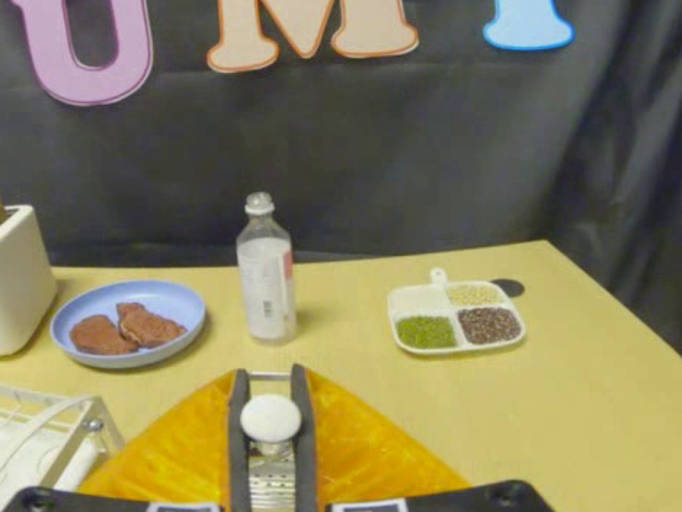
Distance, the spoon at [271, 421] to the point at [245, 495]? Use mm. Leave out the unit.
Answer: 28
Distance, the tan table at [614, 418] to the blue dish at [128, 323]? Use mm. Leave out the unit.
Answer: 574
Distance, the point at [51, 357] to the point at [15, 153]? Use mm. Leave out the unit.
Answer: 491
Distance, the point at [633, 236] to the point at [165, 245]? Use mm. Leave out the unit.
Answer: 940
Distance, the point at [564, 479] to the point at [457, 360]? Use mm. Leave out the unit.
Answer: 210
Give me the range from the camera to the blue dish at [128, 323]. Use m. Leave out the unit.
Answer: 0.561
